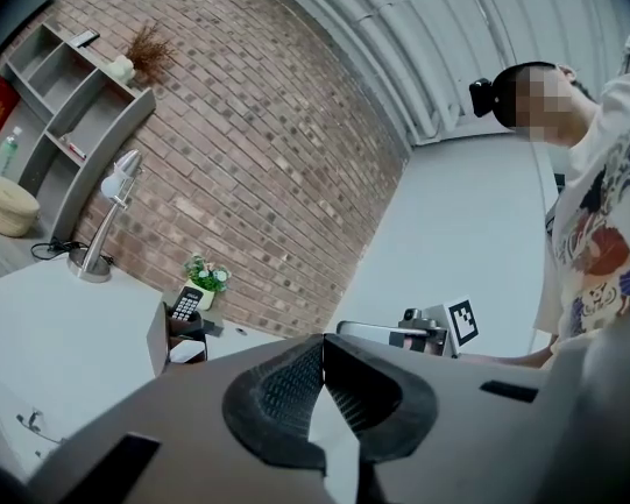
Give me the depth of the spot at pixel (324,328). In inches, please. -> The spot at pixel (324,328) sits about 44.7in away.
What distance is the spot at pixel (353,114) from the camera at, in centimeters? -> I'd say 98.4cm.
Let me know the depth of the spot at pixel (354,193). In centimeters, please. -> The spot at pixel (354,193) sits about 109.4cm away.
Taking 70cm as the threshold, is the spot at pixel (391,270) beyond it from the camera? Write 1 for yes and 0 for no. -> 1
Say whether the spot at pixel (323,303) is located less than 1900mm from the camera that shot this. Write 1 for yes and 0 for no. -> 1
